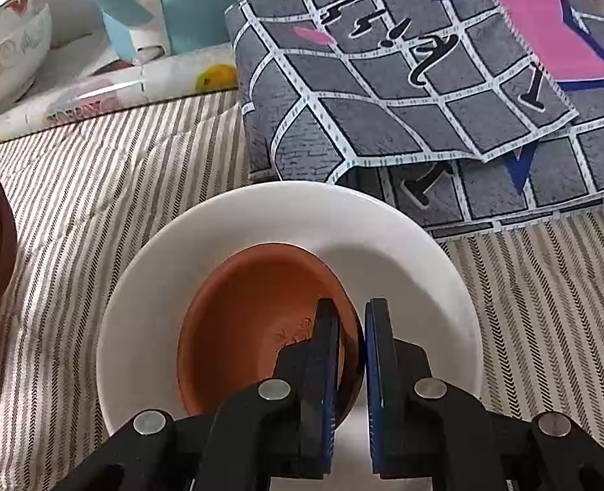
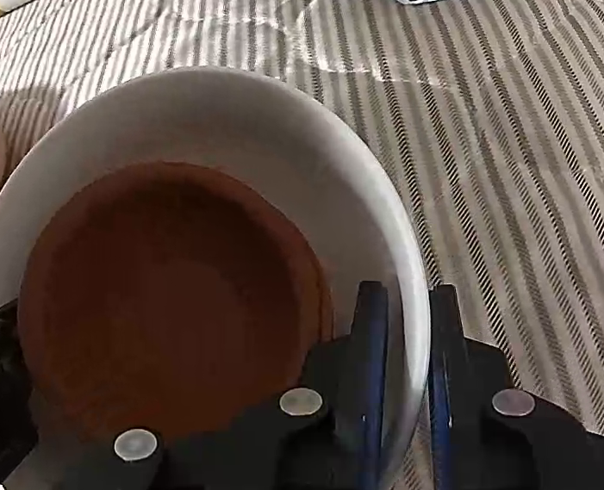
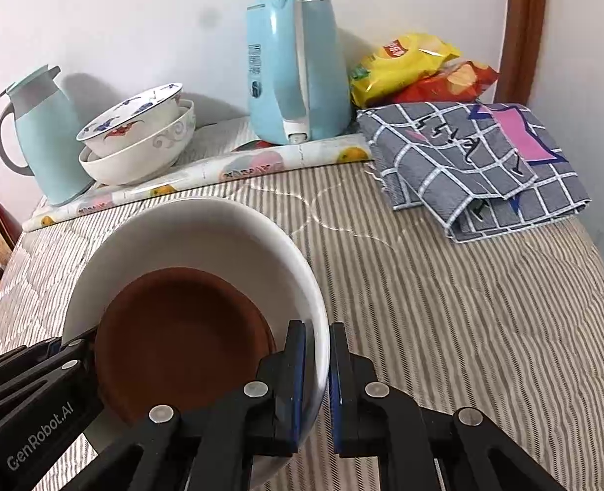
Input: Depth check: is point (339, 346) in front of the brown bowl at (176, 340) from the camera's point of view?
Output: yes
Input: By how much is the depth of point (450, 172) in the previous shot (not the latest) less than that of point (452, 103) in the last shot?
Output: 114mm
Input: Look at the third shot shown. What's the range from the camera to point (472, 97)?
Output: about 305mm
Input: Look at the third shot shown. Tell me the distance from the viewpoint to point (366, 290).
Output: about 257mm
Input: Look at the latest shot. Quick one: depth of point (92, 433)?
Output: about 84mm
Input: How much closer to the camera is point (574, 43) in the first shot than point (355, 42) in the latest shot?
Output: 233mm
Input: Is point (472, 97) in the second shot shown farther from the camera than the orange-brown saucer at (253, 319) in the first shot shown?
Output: yes
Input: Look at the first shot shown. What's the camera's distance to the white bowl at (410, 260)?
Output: about 132mm
